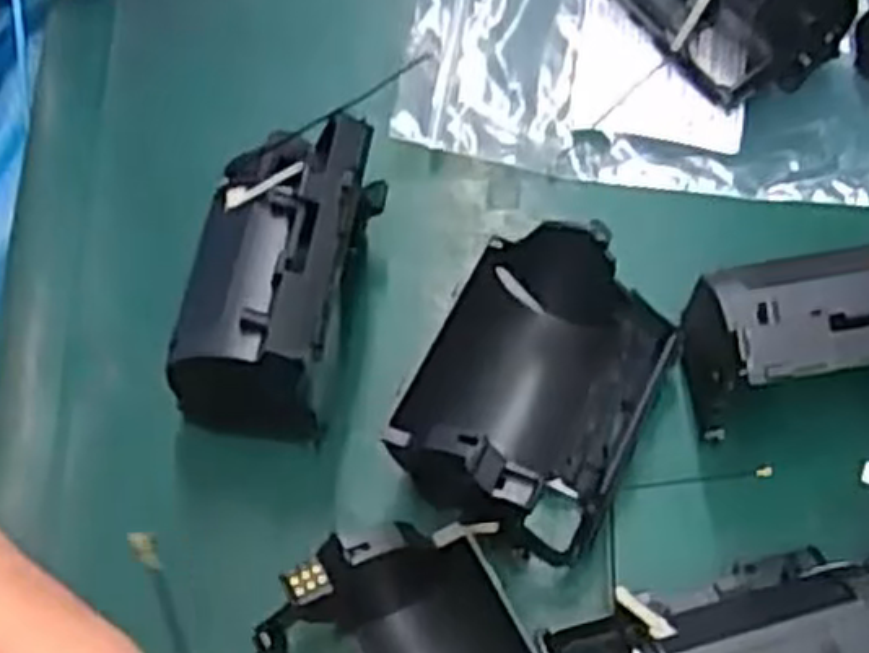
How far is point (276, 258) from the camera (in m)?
0.25
